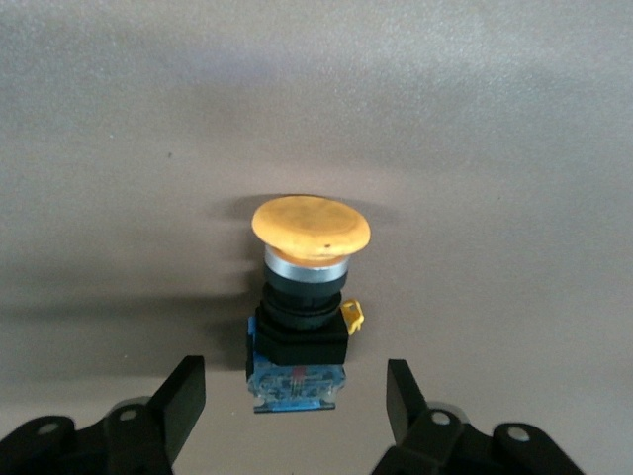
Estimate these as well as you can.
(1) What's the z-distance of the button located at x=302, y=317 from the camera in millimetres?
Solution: about 129 mm
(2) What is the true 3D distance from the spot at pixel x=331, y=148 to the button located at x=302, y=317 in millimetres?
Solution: about 59 mm
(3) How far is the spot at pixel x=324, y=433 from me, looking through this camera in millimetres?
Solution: about 193 mm
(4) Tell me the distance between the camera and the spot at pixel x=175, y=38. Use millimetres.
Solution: about 114 mm
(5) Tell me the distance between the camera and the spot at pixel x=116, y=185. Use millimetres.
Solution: about 128 mm
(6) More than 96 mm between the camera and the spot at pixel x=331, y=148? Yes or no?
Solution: yes
